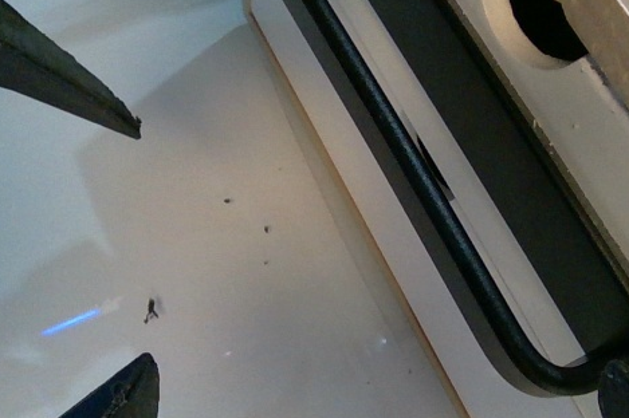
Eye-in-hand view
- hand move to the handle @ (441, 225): right by 0.7 inches, up by 0.4 inches, forward by 1.7 inches
